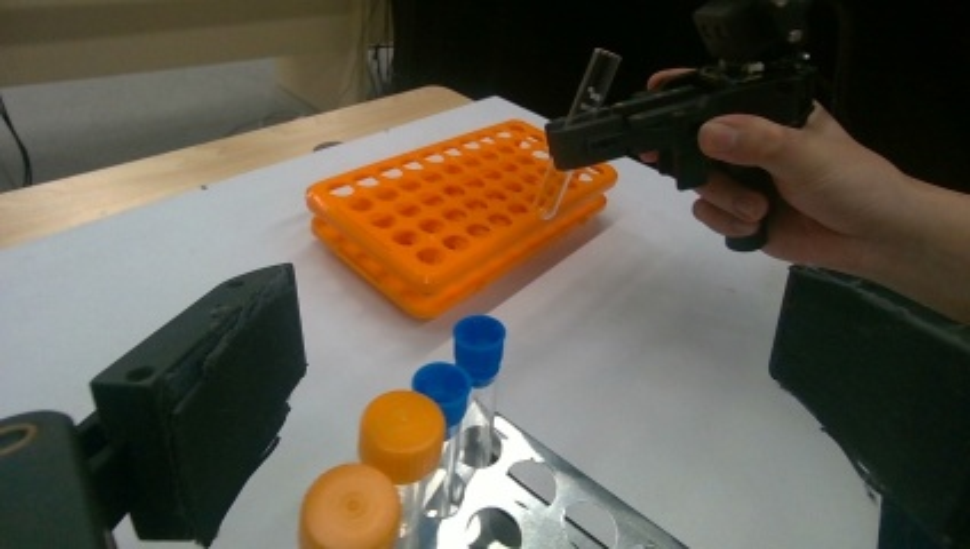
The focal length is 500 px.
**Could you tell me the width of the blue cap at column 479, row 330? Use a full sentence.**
The real width of the blue cap at column 479, row 330 is roughly 1.4cm.

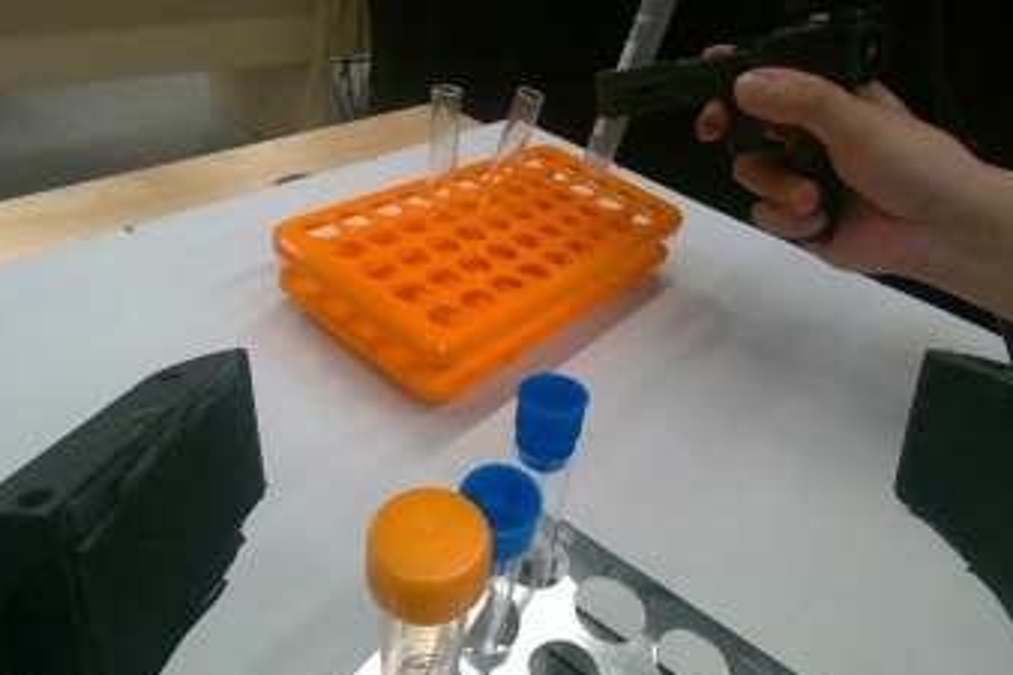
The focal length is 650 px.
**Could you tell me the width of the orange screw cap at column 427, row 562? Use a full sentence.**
The real width of the orange screw cap at column 427, row 562 is roughly 2.0cm.

